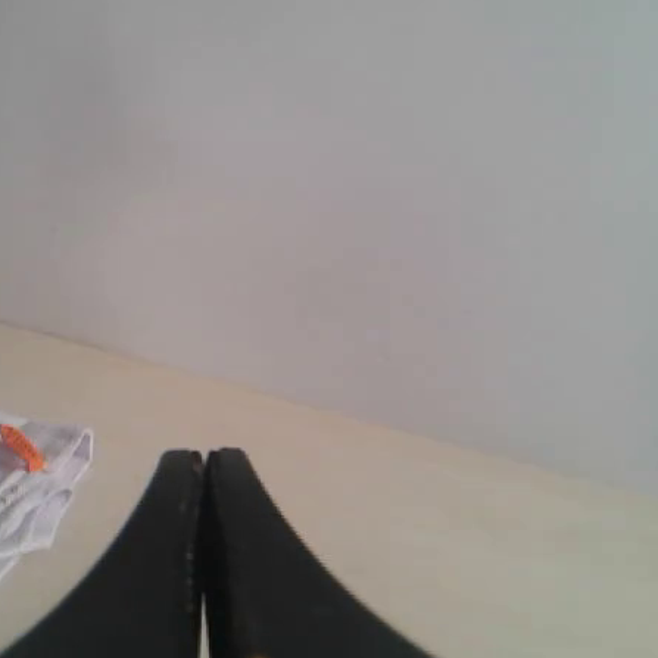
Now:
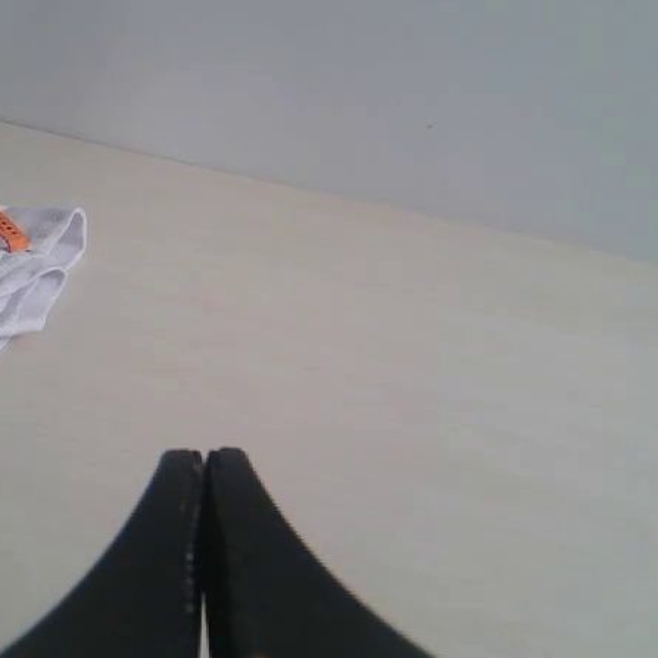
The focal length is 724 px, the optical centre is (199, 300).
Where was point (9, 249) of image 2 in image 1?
[28, 469]
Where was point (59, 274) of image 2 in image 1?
[67, 492]
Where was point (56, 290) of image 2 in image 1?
[64, 506]
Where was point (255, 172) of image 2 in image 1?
[240, 382]
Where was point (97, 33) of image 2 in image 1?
[112, 266]
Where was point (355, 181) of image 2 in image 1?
[325, 394]
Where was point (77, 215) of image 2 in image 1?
[85, 435]
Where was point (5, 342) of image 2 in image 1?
[19, 557]
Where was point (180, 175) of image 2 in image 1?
[174, 386]
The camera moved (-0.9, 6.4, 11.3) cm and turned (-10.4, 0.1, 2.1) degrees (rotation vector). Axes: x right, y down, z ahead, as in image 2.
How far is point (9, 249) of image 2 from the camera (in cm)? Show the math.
In image 1: (28, 469)
Lens distortion: small
Without the rotation = (28, 469) rotated by (10.4, -0.1, -2.1) degrees = (35, 341)
Parallax in y = 341 - 249 = 92 px
Pixels from centre = 341 - 300 = 41 px
Depth = (focal length × move down - pixels from centre × move ahead) / parallax = (724 × 6.4 - 41 × 11.3) / 92 = (4633.6 - 463.3) / 92 = 4170.3 / 92 = 45.3 cm
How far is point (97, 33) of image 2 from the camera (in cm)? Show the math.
In image 1: (112, 266)
Lens distortion: small
Without the rotation = (112, 266) rotated by (10.4, -0.1, -2.1) degrees = (105, 135)
Parallax in y = 135 - 33 = 102 px
Pixels from centre = 135 - 300 = -165 px
Depth = (focal length × move down - pixels from centre × move ahead) / parallax = (724 × 6.4 - (-165) × 11.3) / 102 = (4633.6 - (-1864.5)) / 102 = 6498.1 / 102 = 63.7 cm
